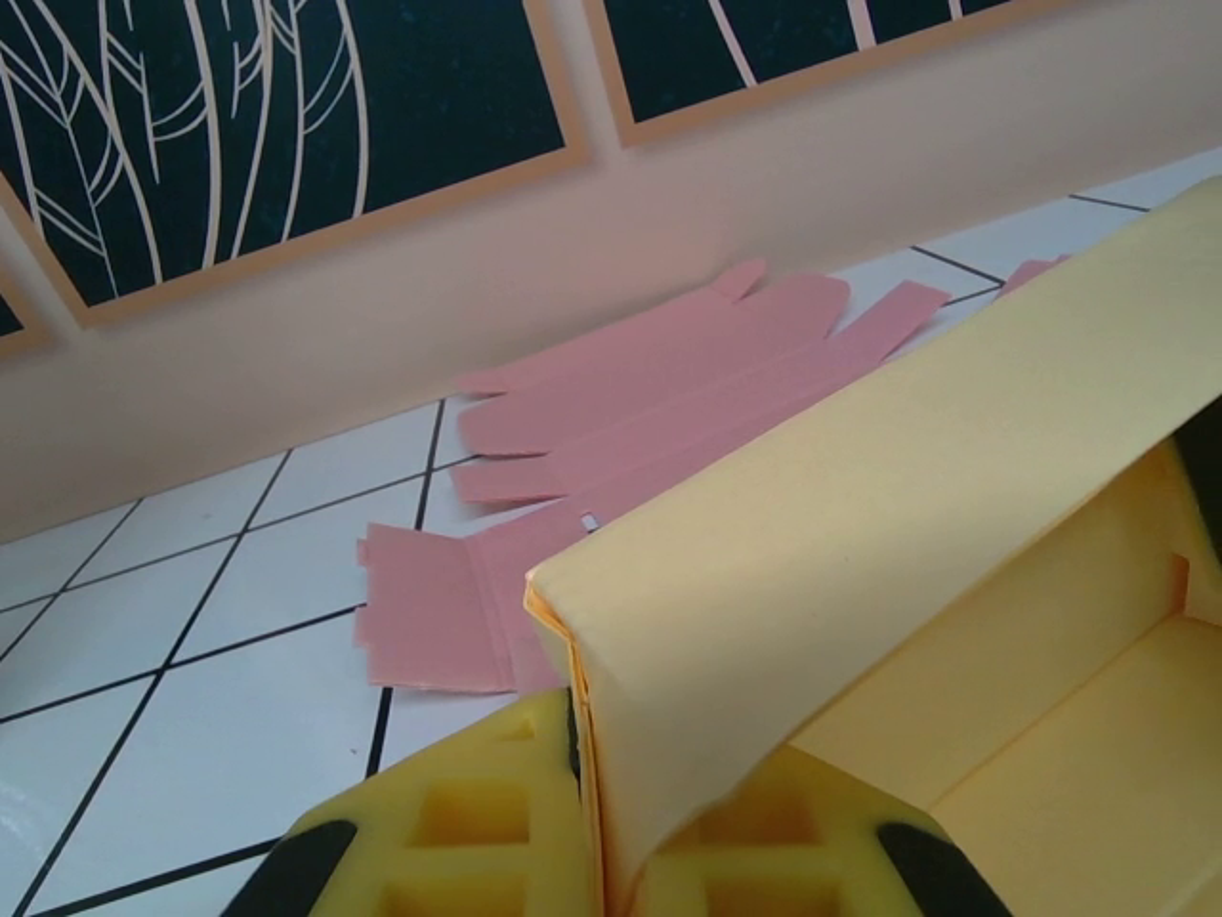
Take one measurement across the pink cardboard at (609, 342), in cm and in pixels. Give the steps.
True size ≈ 18.0 cm
Opposite edges: (481, 395), (759, 282)
Size in pixels = √((759 − 481)² + (395 − 282)²) = 300 px
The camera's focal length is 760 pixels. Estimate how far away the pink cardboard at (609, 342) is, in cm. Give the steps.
Distance from the camera = focal length × true size ÷ size in pixels = 760 × 18.0 ÷ 300 = 45.6 cm
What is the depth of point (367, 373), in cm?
48.8
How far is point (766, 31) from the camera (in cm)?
43.2
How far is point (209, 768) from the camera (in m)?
0.231
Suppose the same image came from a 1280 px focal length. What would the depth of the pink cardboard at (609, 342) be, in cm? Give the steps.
Distance from the camera = focal length × true size ÷ size in pixels = 1280 × 18.0 ÷ 300 = 76.8 cm
